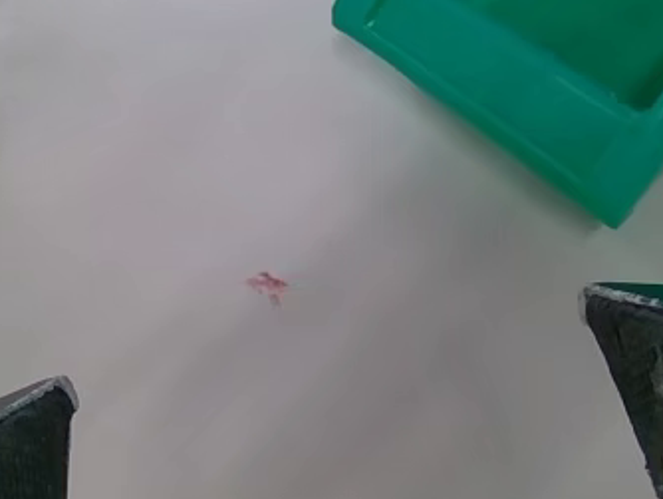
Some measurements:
Of the point at (401, 142) and the point at (328, 338), the lower depth value goes to the point at (328, 338).
From the point at (552, 225) to the point at (58, 480) it is one hundred ninety millimetres.
As the crow flies, the point at (328, 338) to the point at (401, 142) is seventy-eight millimetres.
As the crow flies, the point at (392, 309) to the point at (471, 40) is eighty-one millimetres.
Comparing the point at (392, 309) and the point at (58, 480), the smaller distance from the camera belongs to the point at (58, 480).
The point at (231, 352) is at a depth of two hundred thirty millimetres.
From the viewpoint of this photo, the point at (471, 40) is two hundred thirty-seven millimetres away.
